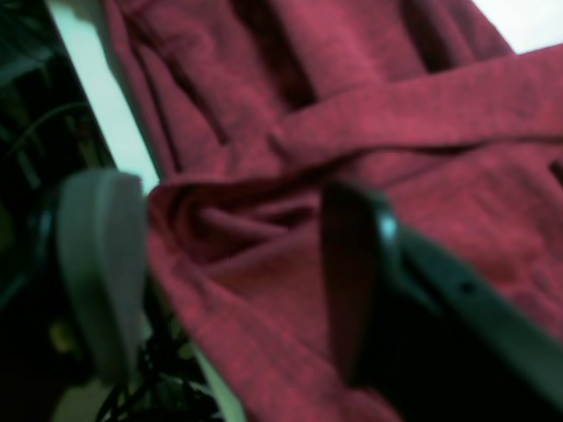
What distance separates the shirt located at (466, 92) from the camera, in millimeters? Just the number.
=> 210
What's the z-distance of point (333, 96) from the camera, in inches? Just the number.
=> 8.2
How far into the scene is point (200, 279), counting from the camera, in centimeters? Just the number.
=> 18.5
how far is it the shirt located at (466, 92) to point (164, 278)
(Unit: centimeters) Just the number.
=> 13.8
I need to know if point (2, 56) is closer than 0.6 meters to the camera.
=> no
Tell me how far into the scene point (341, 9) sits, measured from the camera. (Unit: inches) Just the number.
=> 9.1
